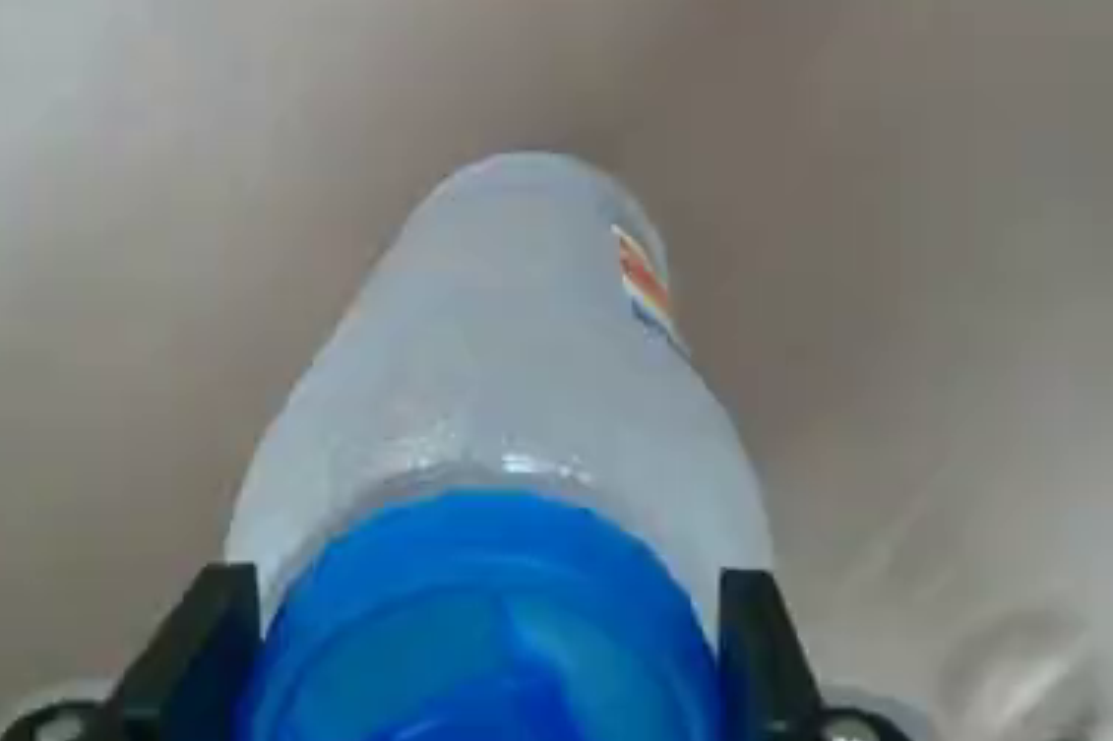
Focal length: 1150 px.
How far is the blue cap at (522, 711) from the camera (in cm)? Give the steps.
Actual span ≈ 5.5 cm
Endpoints: (240, 711), (715, 711)
Apparent span = 715 - 240 = 475 px
Depth = focal length * actual span / apparent span = 1150 * 5.5 / 475 = 13.3 cm
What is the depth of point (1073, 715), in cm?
42.7
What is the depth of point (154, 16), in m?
0.38
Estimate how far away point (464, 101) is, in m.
0.38
